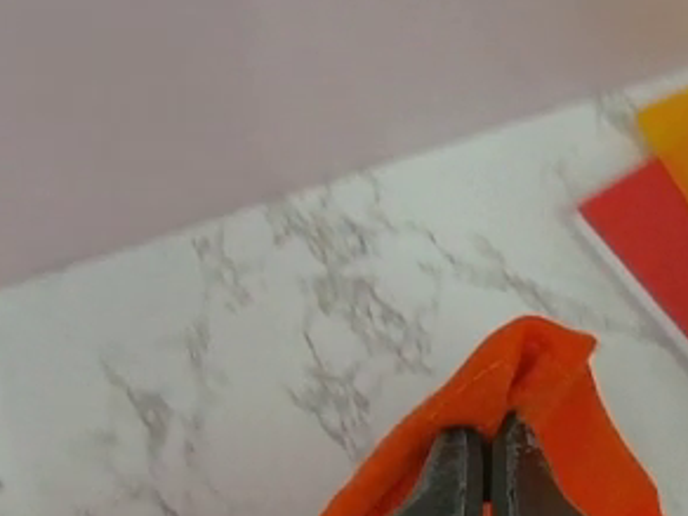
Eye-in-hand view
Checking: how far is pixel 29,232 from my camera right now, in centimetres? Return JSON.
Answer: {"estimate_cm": 42.2}
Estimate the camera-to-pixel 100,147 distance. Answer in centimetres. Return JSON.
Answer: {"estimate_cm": 38.4}
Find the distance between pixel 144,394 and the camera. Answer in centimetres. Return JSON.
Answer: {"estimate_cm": 42.1}
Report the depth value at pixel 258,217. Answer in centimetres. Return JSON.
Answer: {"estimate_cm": 44.9}
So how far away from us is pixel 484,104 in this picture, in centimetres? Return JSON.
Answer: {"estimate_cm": 42.8}
